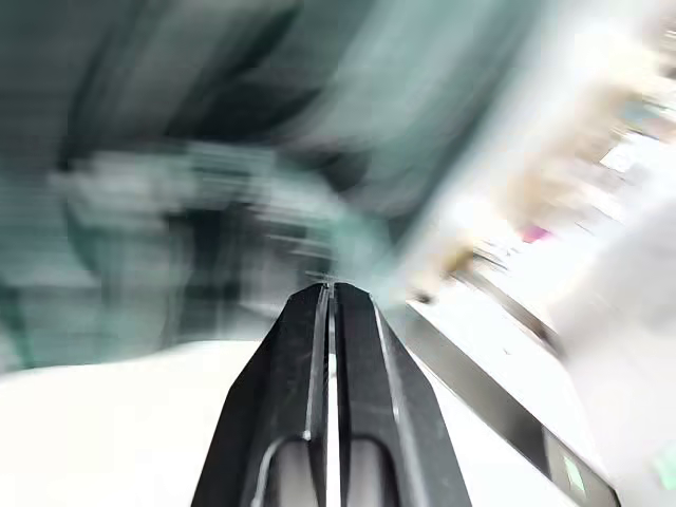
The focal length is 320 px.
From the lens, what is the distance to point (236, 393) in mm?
62

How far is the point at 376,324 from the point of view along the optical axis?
0.073 m

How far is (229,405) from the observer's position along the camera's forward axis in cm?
6.1

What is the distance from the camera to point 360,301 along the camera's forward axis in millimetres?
83

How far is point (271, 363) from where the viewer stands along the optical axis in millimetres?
63

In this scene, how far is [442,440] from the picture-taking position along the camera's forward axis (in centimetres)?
5.7

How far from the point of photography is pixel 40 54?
0.073 meters

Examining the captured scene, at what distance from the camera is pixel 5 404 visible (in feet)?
0.362
